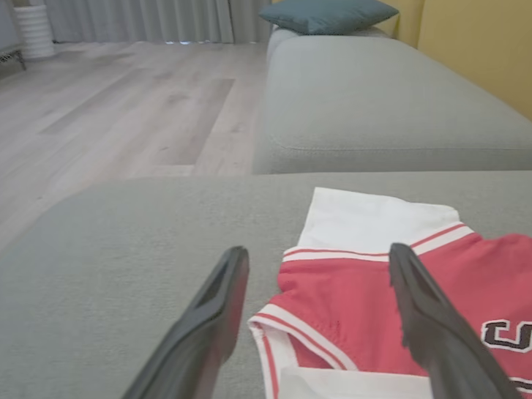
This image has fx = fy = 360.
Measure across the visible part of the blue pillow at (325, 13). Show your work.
Real size ≈ 63.8 cm
Opposite edges: (260, 13), (396, 13)
Apparent size = 396 − 260 = 136 px
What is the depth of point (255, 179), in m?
0.44
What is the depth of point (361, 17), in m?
1.53
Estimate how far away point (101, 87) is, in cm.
203.9
